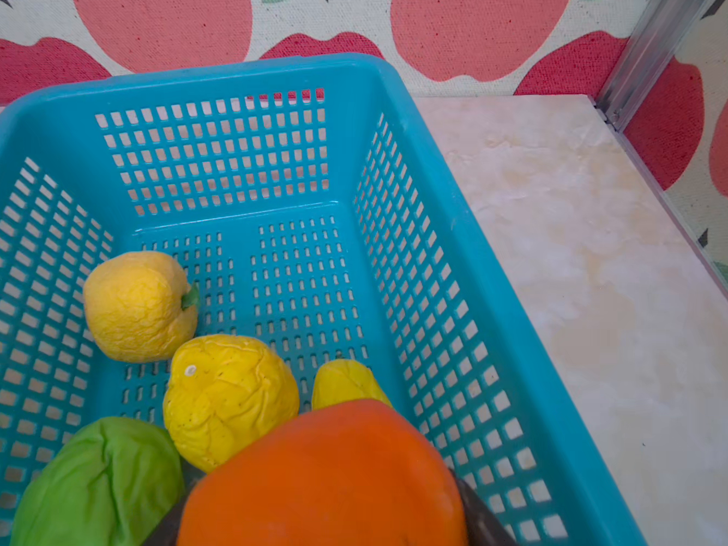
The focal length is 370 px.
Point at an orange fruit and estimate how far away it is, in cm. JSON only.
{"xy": [324, 478], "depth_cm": 7.2}
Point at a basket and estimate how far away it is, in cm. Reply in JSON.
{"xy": [194, 76], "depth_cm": 25.8}
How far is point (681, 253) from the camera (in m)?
0.302
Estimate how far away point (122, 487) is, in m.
0.157
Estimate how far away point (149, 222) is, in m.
0.314
